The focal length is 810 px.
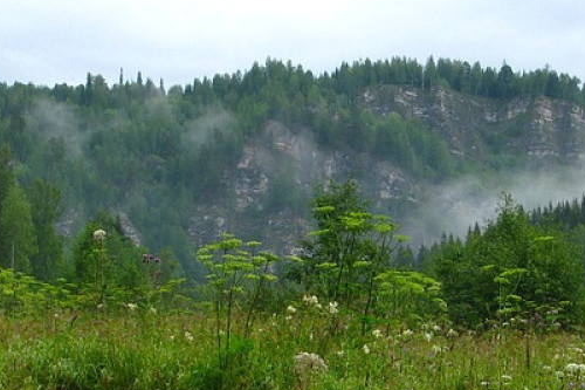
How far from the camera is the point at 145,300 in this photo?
9.23 m

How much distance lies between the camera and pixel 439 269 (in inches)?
2043

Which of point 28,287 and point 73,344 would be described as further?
point 28,287

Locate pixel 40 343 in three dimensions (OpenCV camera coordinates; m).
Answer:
(-2.11, 1.25, 6.70)

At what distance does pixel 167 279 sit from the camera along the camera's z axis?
33.1 ft

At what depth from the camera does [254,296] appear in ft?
21.7

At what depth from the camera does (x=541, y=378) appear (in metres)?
5.87

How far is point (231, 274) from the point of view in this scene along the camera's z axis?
9.00 metres

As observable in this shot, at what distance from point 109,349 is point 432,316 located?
4981 millimetres

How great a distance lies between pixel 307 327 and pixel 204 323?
119cm

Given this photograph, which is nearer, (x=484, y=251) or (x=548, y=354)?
(x=548, y=354)

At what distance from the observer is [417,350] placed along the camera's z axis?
22.7 ft

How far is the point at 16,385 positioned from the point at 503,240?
150ft

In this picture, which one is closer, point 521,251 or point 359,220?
point 359,220

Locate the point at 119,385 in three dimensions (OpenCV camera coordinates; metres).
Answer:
(-1.28, 1.42, 5.90)

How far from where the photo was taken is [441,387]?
18.7ft

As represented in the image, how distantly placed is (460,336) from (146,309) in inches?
131

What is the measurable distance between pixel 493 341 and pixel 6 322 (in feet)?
16.0

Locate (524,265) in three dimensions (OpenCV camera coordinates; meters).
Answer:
(11.21, 3.43, 38.68)

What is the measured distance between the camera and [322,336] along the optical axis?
6.93 metres

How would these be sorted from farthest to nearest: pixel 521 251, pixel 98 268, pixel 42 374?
pixel 521 251 → pixel 98 268 → pixel 42 374

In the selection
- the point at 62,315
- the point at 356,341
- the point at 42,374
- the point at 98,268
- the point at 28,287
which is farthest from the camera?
the point at 28,287

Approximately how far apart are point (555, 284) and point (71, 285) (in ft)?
82.0
